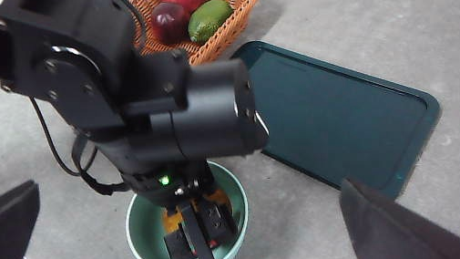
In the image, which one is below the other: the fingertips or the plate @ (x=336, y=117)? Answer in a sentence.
In the image, the fingertips are below the plate @ (x=336, y=117).
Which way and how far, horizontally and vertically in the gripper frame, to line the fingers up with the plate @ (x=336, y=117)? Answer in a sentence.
Move 17.6 centimeters right and 13.2 centimeters down.
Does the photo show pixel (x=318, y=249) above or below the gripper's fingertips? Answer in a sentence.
In the photo, pixel (x=318, y=249) is below the gripper's fingertips.
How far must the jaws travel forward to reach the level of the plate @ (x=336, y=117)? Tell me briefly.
Roughly 34.5 centimeters ahead of the tips.
